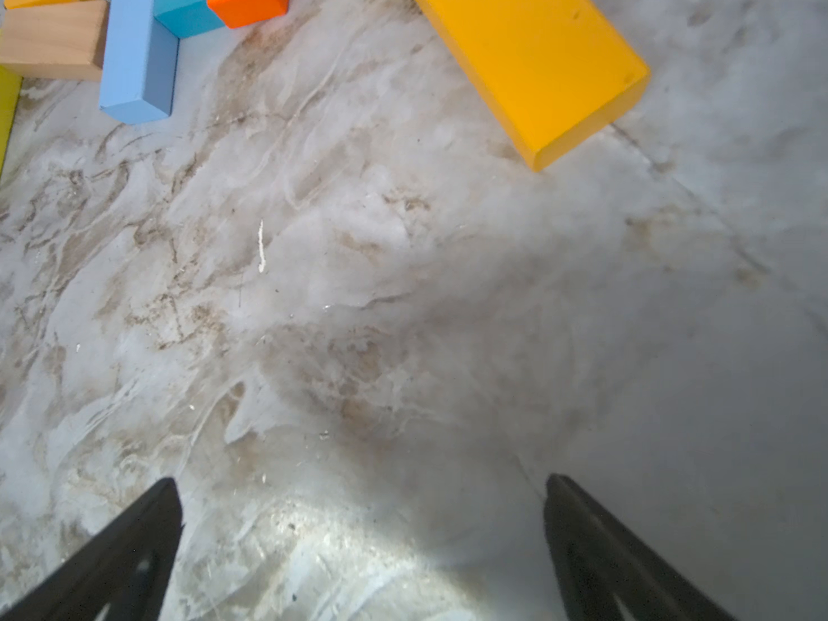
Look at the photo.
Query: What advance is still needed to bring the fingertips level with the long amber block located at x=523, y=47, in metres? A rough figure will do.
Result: Something like 0.05 m.
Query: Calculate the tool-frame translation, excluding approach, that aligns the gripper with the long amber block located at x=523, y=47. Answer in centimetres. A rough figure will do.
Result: It's 4 cm to the right and 10 cm up in the gripper's frame.
